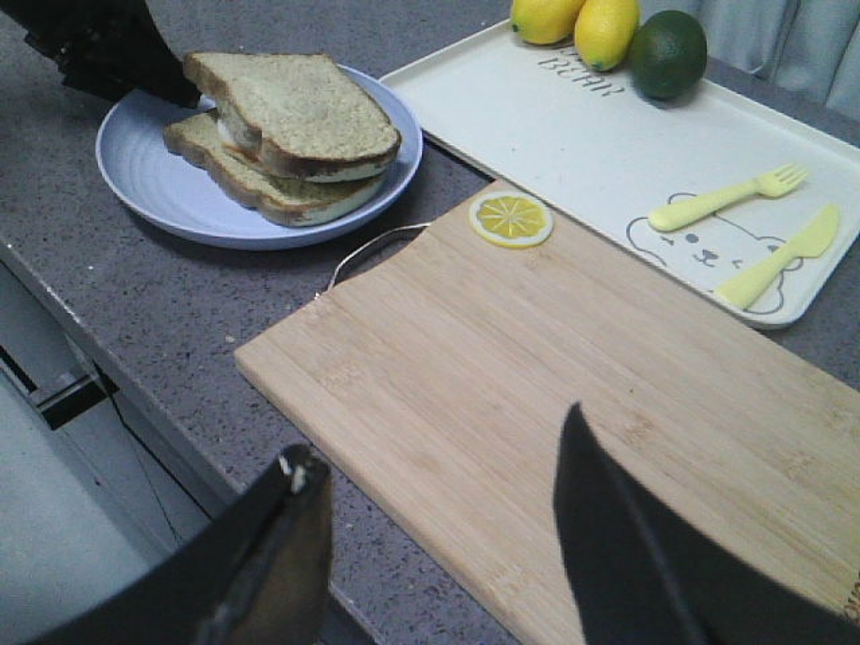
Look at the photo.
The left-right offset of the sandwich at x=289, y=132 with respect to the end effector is 9 cm to the left.
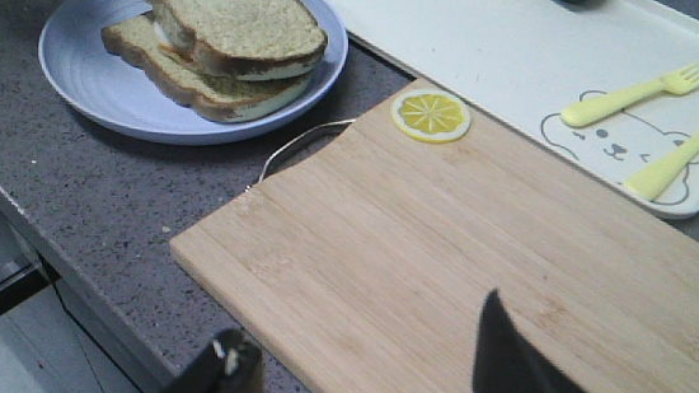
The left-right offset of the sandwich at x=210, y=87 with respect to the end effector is 11 cm to the left.
